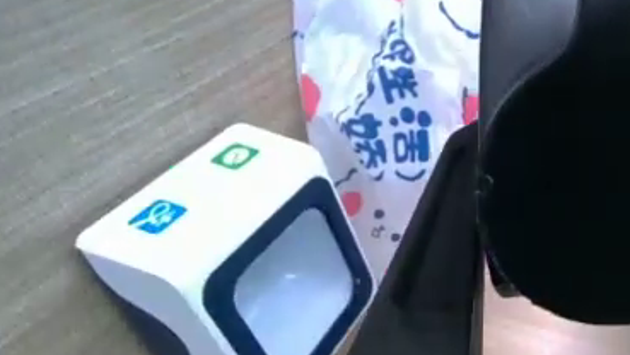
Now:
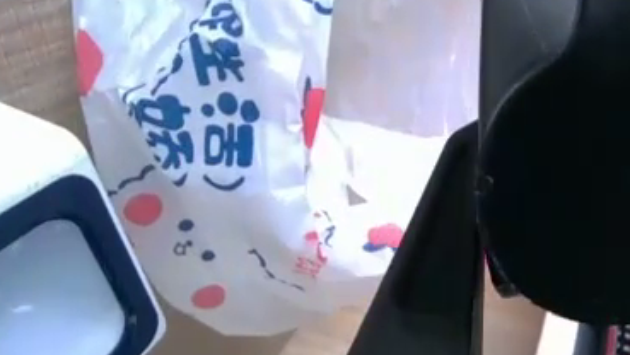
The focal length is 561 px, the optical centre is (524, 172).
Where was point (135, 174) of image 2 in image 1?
[343, 177]
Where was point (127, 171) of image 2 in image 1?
[338, 174]
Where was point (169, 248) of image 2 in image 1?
[368, 232]
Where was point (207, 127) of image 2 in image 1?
[394, 134]
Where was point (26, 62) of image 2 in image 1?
[272, 102]
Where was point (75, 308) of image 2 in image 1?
[321, 273]
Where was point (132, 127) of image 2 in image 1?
[343, 140]
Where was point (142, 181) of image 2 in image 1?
[349, 181]
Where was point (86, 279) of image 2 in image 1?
[328, 250]
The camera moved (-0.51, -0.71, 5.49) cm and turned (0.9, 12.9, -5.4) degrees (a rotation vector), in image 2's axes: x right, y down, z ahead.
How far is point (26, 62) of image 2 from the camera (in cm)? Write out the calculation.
In image 1: (272, 102)
Lens distortion: too large to triangulate
Depth ~ 22.7 cm
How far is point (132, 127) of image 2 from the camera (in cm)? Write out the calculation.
In image 1: (343, 140)
Lens distortion: small
Corrected for the turn = (343, 140) rotated by (-0.9, -12.9, 5.4) degrees = (194, 121)
Parallax in x = 194 - 132 = 62 px
Pixels from centre = 194 - 524 = -330 px
Depth = (focal length * move right - pixels from centre * move ahead) / parallax = (561 * (-0.51) - (-330) * 5.49) / 62 = (-286.11 - (-1811.7)) / 62 = 1525.59 / 62 = 24.6 cm
